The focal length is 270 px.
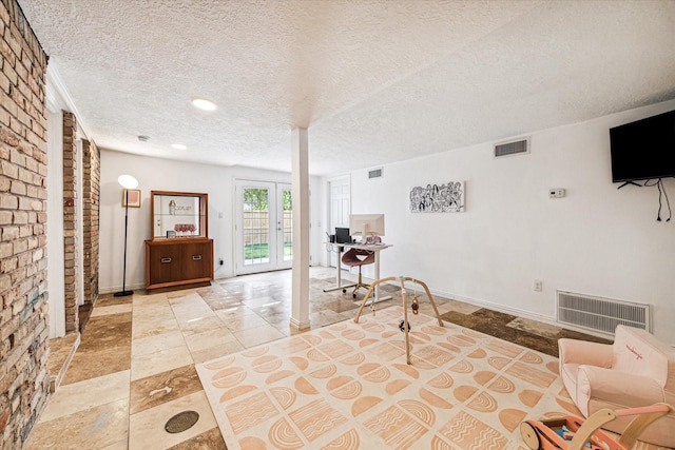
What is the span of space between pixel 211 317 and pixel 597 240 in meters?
4.65

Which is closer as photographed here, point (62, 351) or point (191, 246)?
point (62, 351)

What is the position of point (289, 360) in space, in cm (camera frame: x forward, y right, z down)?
(243, -43, 122)

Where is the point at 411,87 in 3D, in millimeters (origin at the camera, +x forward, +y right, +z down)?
(2295, 631, -1163)

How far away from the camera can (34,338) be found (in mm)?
1681

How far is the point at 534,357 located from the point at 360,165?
4260 millimetres

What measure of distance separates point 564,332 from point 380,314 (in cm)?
208

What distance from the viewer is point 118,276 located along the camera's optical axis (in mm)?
4668

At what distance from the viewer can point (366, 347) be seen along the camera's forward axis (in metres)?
2.71

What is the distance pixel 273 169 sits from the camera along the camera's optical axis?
6172 mm

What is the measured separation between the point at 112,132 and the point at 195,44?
2727 mm

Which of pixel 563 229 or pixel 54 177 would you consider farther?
pixel 563 229

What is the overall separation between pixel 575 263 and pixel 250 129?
4.18 m

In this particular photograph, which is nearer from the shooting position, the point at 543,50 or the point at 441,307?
the point at 543,50

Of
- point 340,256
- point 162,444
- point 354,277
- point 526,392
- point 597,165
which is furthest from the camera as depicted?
point 354,277

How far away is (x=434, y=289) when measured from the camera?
4.61m

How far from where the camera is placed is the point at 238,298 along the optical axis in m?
4.29

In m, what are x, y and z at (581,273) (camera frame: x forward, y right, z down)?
(3.12, 2.82, 0.56)

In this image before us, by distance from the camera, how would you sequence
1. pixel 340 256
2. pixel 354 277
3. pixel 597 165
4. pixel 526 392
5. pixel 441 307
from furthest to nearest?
pixel 354 277, pixel 340 256, pixel 441 307, pixel 597 165, pixel 526 392

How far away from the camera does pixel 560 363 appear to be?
2.12 metres

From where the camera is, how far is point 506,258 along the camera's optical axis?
147 inches

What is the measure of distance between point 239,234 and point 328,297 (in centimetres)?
279

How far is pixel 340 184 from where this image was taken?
677cm
